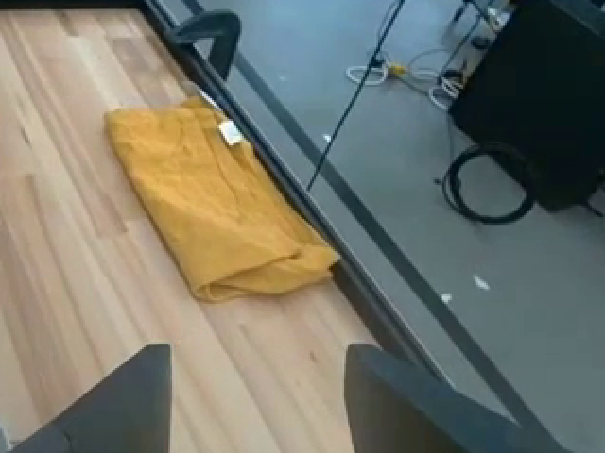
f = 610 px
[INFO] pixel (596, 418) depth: 1.82 m.
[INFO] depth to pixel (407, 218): 2.12 m.
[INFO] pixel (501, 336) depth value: 1.89 m.
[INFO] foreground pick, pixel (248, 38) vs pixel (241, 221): Pixel (241, 221).
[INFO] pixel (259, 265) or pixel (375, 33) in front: Pixel (259, 265).
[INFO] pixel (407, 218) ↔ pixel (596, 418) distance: 0.80 m.
